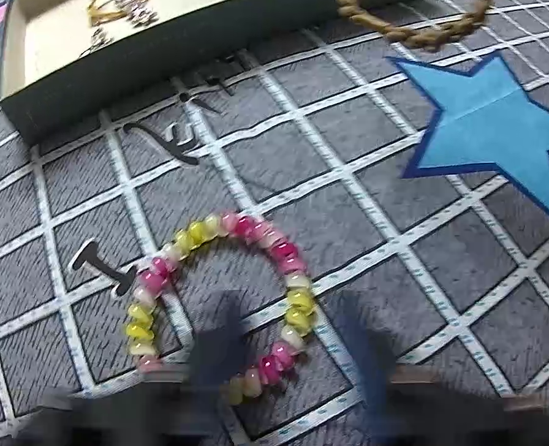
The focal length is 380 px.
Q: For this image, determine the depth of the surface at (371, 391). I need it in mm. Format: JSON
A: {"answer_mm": 81}
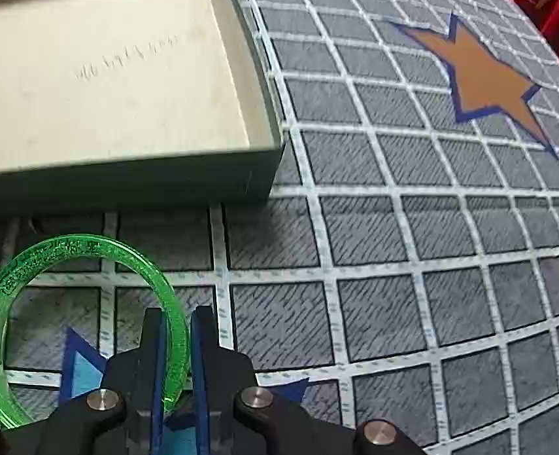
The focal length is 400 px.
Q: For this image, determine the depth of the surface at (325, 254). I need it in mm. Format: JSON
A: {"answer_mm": 165}
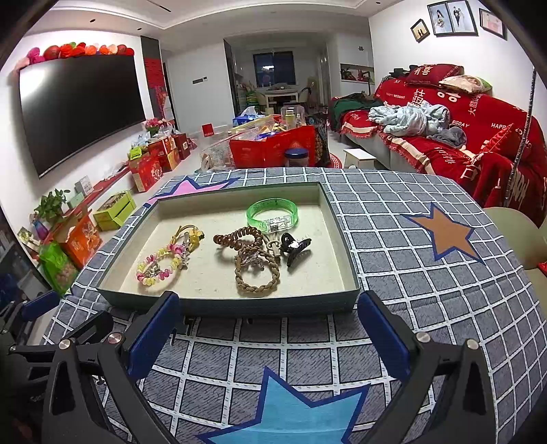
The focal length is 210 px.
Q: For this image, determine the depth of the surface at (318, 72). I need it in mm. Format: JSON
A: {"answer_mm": 4251}
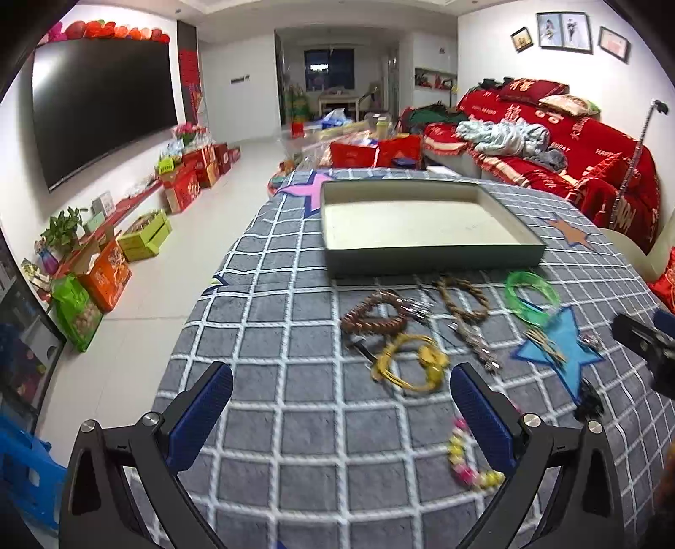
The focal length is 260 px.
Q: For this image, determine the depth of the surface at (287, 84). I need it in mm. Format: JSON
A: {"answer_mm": 4094}
